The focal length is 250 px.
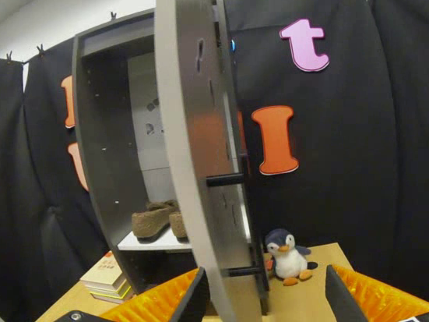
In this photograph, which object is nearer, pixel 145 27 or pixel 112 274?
pixel 145 27

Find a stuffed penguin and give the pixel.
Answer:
(289, 256)

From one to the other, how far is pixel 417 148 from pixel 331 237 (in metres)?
0.549

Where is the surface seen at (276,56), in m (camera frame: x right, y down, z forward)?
(0.216, -0.451, 0.860)

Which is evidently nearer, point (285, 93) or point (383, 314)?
point (383, 314)

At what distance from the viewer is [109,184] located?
0.628 metres

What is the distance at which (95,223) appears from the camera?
108.4cm

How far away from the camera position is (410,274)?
0.787m

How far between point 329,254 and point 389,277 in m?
0.530

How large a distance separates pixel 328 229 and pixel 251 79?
746 millimetres

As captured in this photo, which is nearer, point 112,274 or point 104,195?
point 104,195

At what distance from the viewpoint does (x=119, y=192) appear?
0.670 meters

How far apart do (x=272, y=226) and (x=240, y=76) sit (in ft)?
2.237

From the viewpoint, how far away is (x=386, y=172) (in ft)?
2.746

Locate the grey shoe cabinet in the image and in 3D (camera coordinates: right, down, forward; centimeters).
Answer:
(105,131), at (-29.7, -9.0, 64.0)

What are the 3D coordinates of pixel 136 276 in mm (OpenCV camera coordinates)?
(-235, 363, 628)

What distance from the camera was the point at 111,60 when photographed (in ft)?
2.218

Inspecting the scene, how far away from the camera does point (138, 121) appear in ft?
2.680

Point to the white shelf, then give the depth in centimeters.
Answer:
[160,245], 57.0 centimeters

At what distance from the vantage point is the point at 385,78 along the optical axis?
0.775 m
